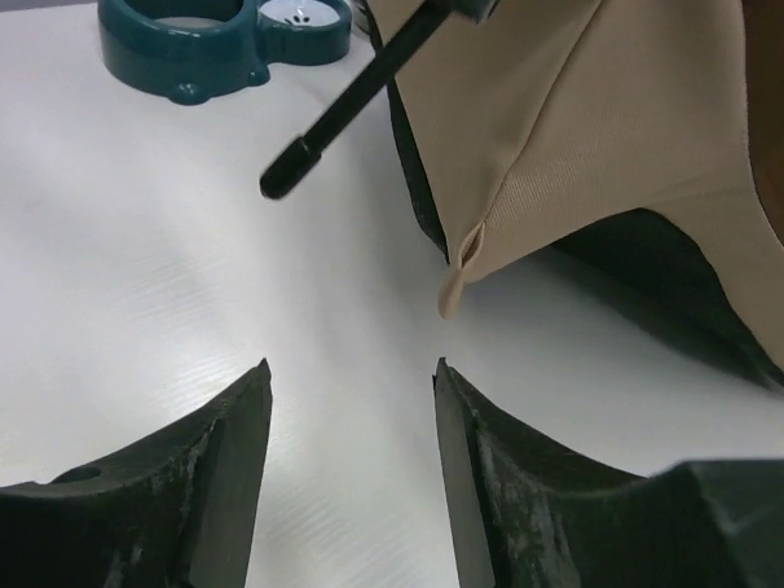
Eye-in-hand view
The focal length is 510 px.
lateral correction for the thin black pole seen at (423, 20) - right
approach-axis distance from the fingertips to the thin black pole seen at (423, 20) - 36mm
